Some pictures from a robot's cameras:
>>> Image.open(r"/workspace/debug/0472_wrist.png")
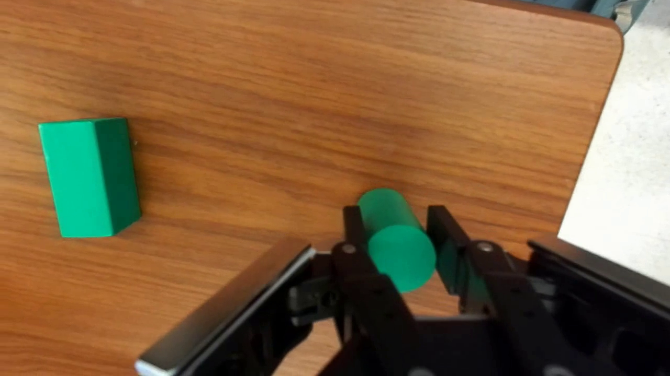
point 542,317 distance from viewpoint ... 8.8 centimeters
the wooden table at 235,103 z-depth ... 20.7 centimeters
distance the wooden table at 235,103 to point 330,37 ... 6.1 centimeters
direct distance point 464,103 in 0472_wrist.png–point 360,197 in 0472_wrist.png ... 7.4 centimeters
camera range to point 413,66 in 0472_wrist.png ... 19.7 centimeters
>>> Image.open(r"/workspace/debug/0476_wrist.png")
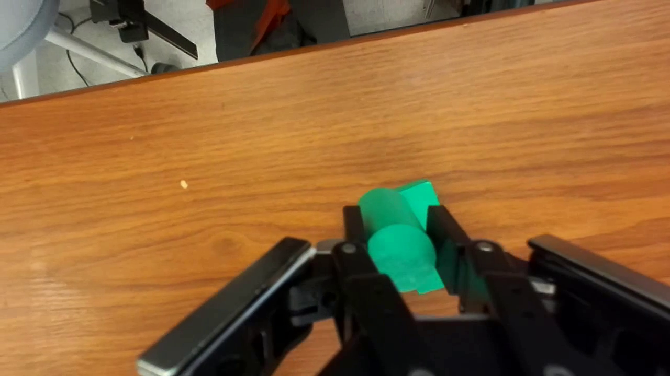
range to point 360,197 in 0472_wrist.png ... 21.5 centimeters
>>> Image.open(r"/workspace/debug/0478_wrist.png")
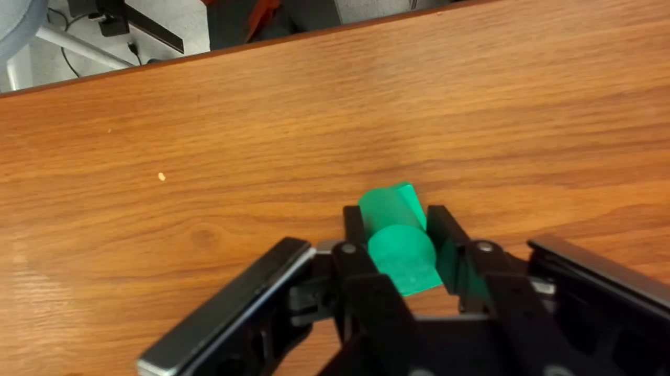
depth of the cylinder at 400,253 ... 14.9 centimeters
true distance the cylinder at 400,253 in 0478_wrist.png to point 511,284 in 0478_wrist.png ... 5.3 centimeters
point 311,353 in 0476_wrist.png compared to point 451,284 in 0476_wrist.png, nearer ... point 451,284 in 0476_wrist.png
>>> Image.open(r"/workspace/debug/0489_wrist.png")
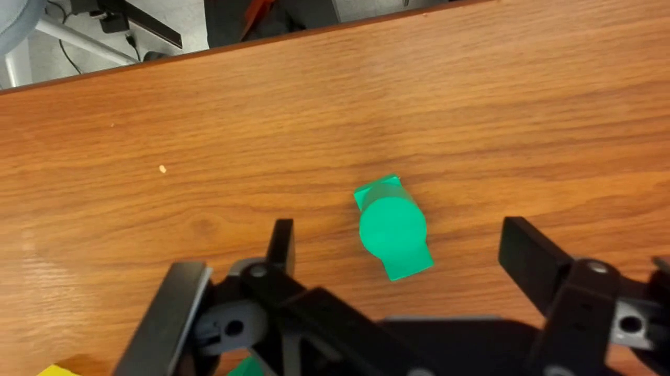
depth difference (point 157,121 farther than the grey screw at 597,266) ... 15.4 centimeters
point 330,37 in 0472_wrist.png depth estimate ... 19.5 centimeters
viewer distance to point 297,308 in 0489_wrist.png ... 9.0 centimeters
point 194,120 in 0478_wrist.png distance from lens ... 25.5 centimeters
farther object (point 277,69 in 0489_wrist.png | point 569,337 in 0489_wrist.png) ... point 277,69 in 0489_wrist.png
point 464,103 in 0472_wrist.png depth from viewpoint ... 20.0 centimeters
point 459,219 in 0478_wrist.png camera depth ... 24.0 centimeters
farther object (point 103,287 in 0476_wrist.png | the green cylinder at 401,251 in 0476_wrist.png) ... point 103,287 in 0476_wrist.png
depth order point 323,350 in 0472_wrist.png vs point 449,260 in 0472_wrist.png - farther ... point 323,350 in 0472_wrist.png
